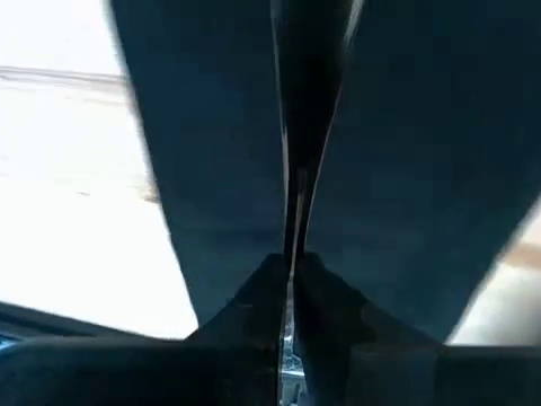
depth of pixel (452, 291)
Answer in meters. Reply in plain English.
From the viewpoint of this photo, pixel (452, 291) is 0.147 m away.
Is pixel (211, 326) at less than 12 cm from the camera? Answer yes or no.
Yes.
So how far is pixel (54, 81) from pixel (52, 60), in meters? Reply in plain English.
The distance separating pixel (54, 81) and pixel (52, 60) is roughly 0.008 m.
